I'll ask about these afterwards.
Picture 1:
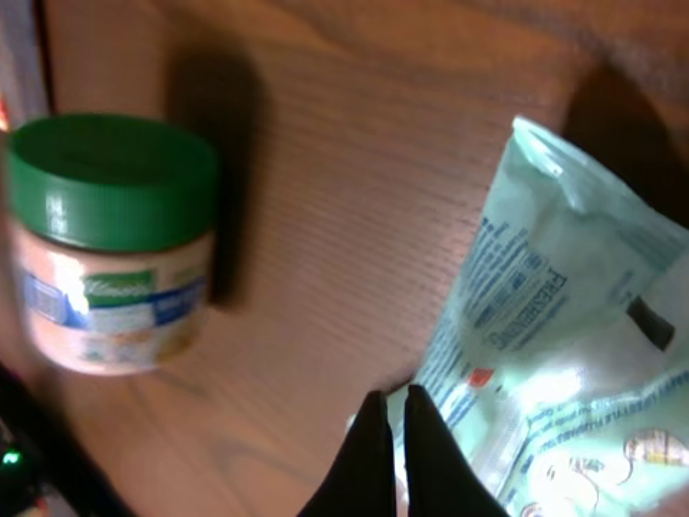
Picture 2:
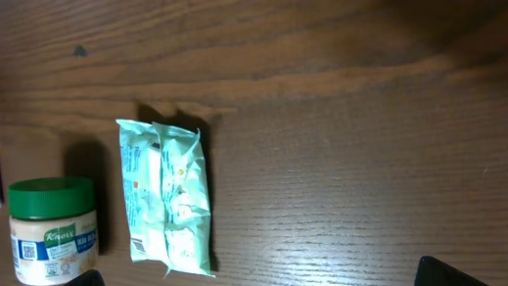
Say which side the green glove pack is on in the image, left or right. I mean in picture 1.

right

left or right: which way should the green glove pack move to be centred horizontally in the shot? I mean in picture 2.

right

